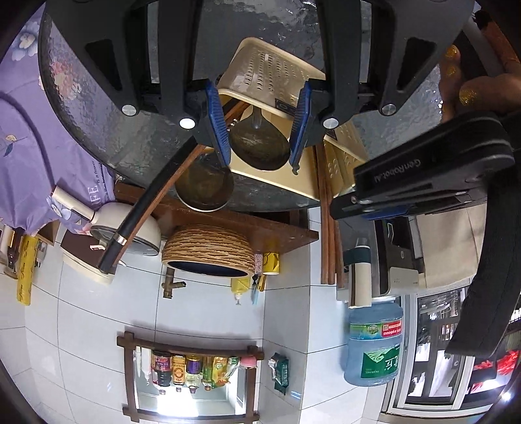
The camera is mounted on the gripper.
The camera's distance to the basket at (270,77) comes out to 132 millimetres.
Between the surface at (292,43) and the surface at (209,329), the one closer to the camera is the surface at (292,43).
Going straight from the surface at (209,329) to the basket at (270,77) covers 1080 millimetres.
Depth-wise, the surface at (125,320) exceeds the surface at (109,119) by 455 millimetres.
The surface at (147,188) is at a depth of 103 millimetres.
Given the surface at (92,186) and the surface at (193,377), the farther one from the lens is the surface at (193,377).
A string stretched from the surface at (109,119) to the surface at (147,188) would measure 319 millimetres.
